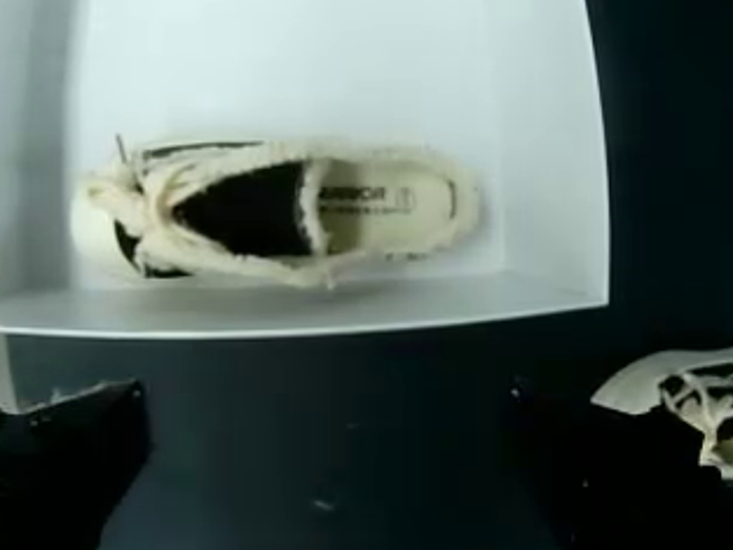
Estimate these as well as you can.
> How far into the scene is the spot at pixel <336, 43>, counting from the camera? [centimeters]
The depth is 32.4 cm.
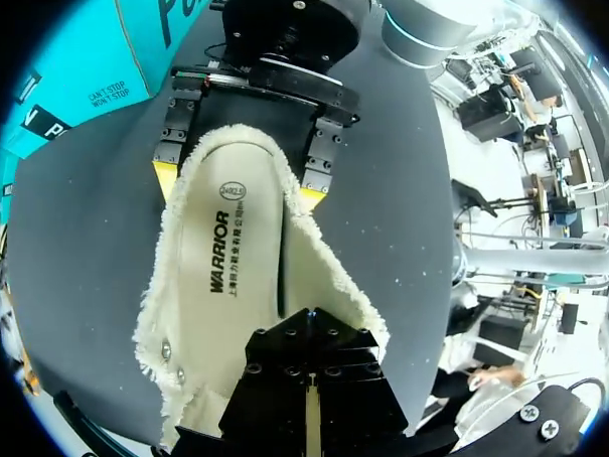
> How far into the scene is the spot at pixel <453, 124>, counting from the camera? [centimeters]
The depth is 139.0 cm.
